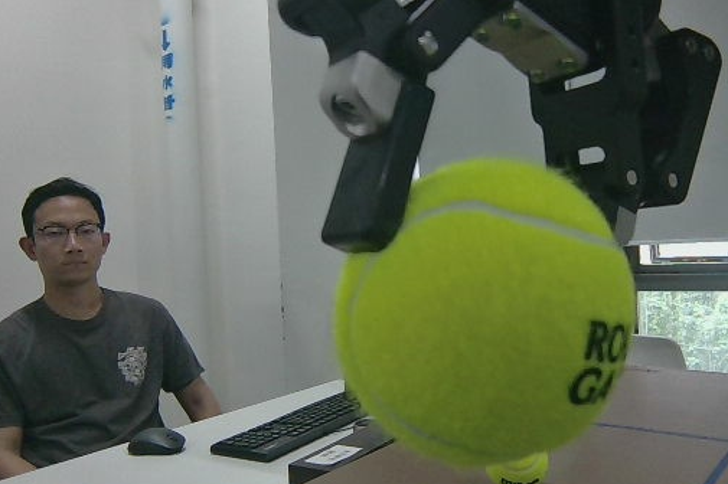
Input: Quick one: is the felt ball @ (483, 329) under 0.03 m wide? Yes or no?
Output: no
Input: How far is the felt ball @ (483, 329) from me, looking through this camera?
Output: The depth is 13.4 cm.
